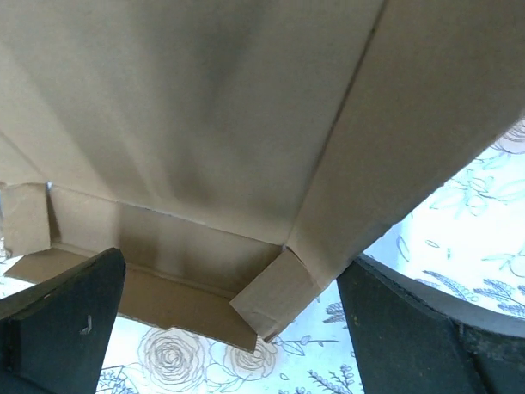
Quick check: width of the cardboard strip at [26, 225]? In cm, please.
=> approximately 2.4 centimetres
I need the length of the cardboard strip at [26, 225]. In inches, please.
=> approximately 1.5 inches
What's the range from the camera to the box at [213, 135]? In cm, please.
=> approximately 11.3 centimetres
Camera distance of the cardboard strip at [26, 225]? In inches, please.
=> approximately 7.8 inches
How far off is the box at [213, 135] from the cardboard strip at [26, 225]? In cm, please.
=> approximately 13.8 centimetres
